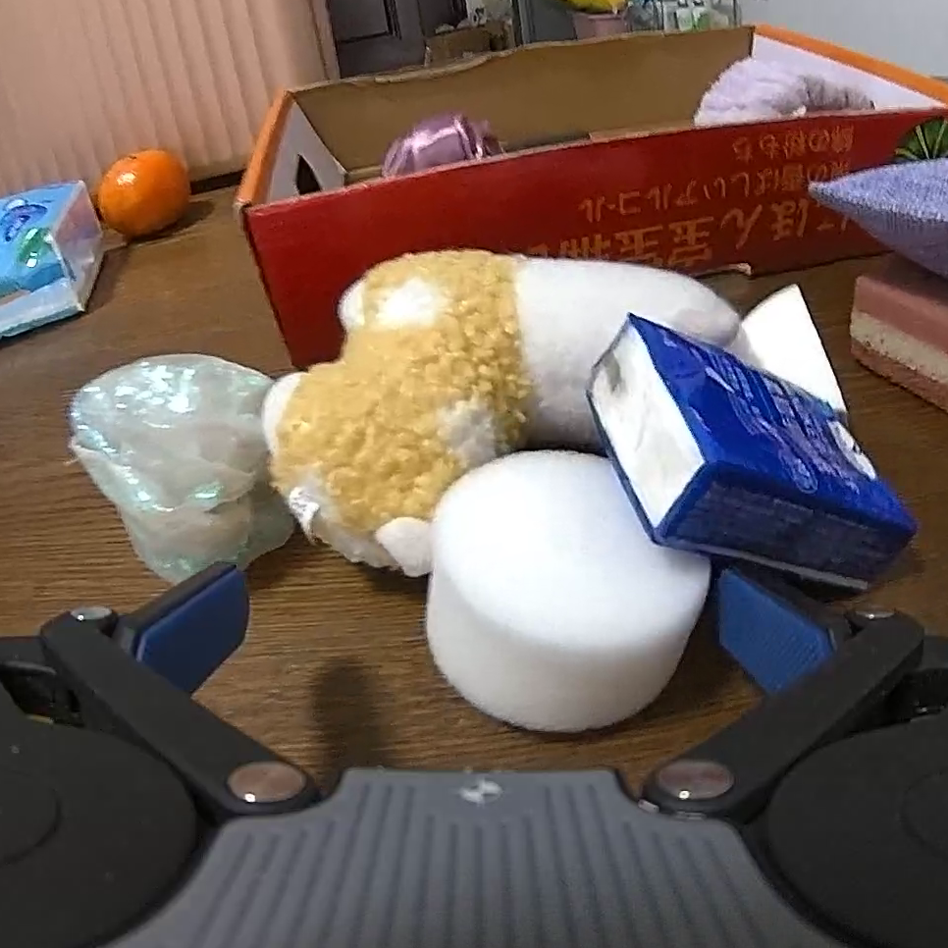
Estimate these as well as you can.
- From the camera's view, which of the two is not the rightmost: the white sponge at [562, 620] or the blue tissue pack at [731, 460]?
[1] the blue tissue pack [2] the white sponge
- 2
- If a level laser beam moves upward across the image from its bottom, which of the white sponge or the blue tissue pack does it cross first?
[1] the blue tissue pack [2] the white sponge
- 2
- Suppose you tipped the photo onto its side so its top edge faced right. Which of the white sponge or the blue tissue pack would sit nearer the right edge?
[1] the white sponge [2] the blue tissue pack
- 2
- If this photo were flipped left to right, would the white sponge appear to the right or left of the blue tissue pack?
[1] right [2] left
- 1
